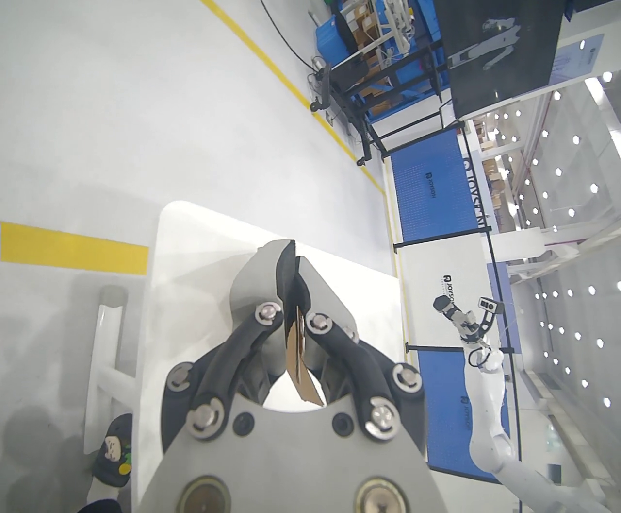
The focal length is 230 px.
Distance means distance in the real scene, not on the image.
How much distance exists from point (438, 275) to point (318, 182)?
2214 millimetres

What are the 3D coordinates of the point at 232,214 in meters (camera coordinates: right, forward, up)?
(-0.309, 1.112, 0.218)

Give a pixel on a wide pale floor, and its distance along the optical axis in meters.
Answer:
(122,97), 0.783 meters

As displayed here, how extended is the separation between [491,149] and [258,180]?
4714mm

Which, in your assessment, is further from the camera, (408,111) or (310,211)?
(408,111)

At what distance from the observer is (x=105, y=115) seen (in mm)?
735

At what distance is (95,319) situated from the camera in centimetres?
64.2

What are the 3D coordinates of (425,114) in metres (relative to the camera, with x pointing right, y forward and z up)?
(1.679, 2.916, 1.893)

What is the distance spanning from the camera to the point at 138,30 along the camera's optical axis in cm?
84.9

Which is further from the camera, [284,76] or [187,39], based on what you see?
[284,76]

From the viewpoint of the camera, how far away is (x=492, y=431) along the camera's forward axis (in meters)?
0.644

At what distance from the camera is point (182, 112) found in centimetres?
97.4

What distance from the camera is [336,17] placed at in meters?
2.255

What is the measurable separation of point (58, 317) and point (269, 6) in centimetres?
248.2

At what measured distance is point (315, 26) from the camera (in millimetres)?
2381

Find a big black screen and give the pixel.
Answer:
(533, 29)

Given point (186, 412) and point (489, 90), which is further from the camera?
point (489, 90)

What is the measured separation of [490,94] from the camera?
6.837 ft

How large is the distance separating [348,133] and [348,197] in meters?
0.877
